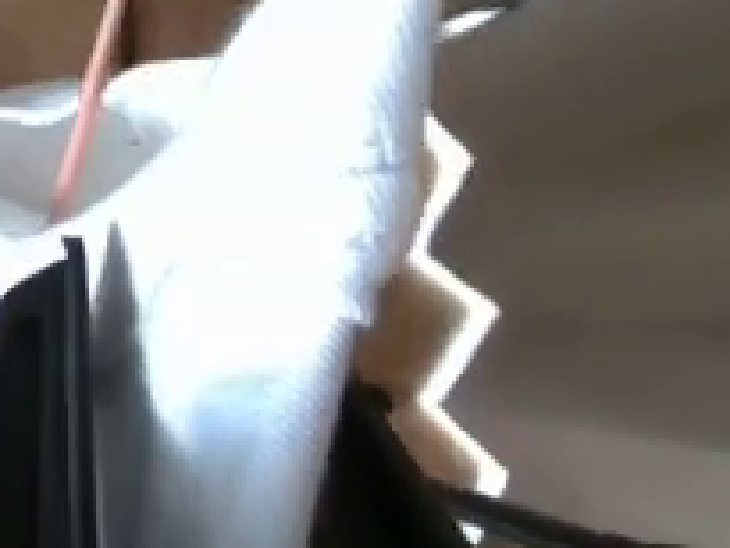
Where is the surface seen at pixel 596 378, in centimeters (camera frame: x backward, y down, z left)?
(-111.6, 9.6, -20.3)

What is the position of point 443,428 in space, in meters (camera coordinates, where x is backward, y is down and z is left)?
(-1.363, 0.177, -0.086)

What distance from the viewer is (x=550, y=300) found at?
1197mm

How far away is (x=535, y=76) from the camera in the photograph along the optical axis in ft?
3.907

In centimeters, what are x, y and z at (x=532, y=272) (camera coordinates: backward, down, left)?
(-122.1, -0.2, -16.0)

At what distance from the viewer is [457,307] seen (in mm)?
1358

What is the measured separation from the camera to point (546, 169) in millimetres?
1194

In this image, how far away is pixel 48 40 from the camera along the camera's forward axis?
1.224 metres

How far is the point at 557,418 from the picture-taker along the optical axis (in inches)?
46.07

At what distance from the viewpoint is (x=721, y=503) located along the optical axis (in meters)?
0.962

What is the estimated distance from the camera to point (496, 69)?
1259 millimetres

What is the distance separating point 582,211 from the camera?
3.727 feet
